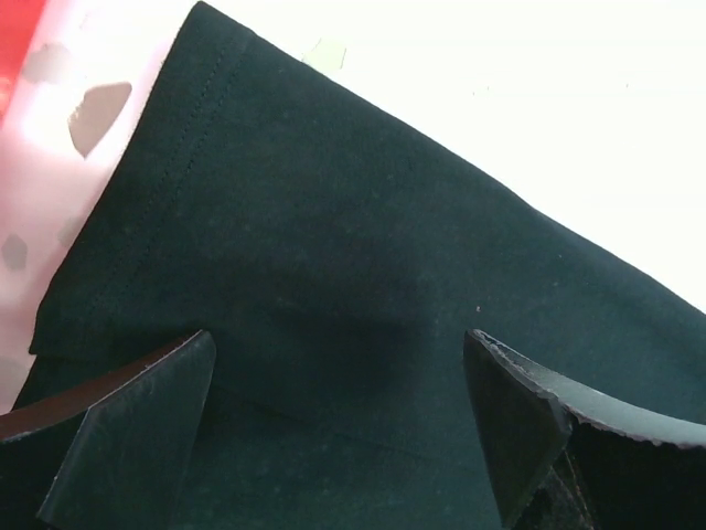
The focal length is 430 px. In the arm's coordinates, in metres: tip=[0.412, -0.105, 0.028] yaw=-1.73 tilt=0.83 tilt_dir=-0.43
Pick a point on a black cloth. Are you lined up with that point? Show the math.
Black cloth: pixel (273, 214)
Going straight down, the gripper lands at: (324, 329)
Error right in the picture ≈ -0.020 m
Error up in the picture ≈ 0.043 m
Picture right, in the arm's axes = (cos(yaw), sin(yaw)) = (cos(-1.73), sin(-1.73)) = (-0.159, -0.987)
Picture up, in the arm's axes = (-sin(yaw), cos(yaw)) = (0.987, -0.159)
Move = error right × picture right + error up × picture up = -0.020 × (-0.159, -0.987) + 0.043 × (0.987, -0.159) = (0.046, 0.013) m
New position = tip + move = (0.412, -0.105) + (0.046, 0.013) = (0.458, -0.092) m
Distance to move = √(0.046² + 0.013²) = 0.048 m
Lined up (within 0.02 m)? 0.048 ≥ 0.02, so no
